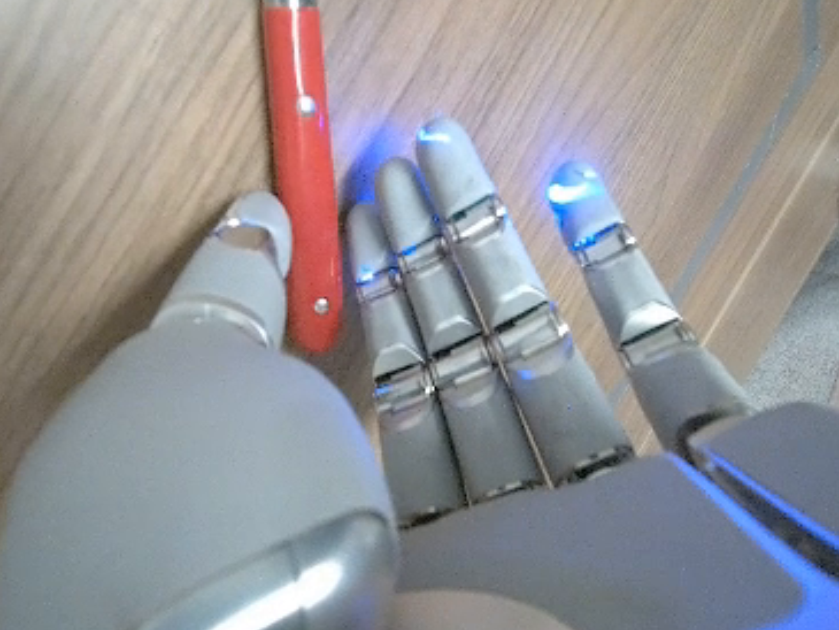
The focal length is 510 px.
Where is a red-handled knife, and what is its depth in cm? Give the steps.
Pixel: (299, 143)
Edges: (269, 139), (329, 135)
Size in the image = sqrt((329 - 269)^2 + (139 - 135)^2) = 60 px
True size: about 1.4 cm
Distance = focal length * true size / size in the image = 510 * 1.4 / 60 = 11.9 cm
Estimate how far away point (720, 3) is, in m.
0.221
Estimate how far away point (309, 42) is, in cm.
11.7
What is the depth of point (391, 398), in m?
0.112
